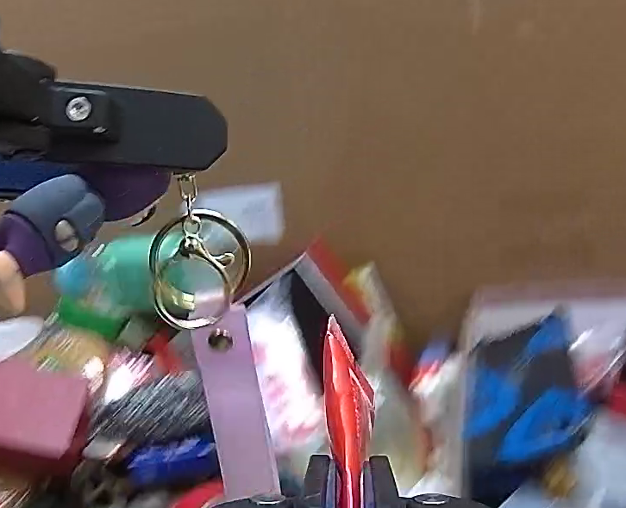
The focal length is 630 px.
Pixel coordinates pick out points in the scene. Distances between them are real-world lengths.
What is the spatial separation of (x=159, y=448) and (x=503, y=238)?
28.6cm

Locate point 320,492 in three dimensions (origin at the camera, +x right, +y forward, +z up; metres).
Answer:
(0.001, 0.105, -0.041)

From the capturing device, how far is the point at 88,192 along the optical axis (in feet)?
0.473

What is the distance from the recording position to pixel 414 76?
44.1 centimetres

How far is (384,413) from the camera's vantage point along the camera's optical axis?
391 millimetres

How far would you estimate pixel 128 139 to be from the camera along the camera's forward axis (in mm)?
135

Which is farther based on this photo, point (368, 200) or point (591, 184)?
point (368, 200)

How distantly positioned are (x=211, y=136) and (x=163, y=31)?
1.229ft

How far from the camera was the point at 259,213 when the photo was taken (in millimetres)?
497

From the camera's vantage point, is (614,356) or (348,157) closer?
(614,356)

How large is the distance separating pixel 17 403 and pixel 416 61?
35.7 centimetres

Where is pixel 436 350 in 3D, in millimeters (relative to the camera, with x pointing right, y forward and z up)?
(92, 469, -71)

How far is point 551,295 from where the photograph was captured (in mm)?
451

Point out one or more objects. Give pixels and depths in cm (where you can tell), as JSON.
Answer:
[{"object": "sachet", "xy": [347, 412]}, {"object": "clutter", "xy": [32, 438], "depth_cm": 36.5}]

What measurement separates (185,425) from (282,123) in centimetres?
22.9

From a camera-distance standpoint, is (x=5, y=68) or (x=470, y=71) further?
(x=470, y=71)

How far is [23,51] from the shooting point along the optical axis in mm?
518

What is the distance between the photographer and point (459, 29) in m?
0.425
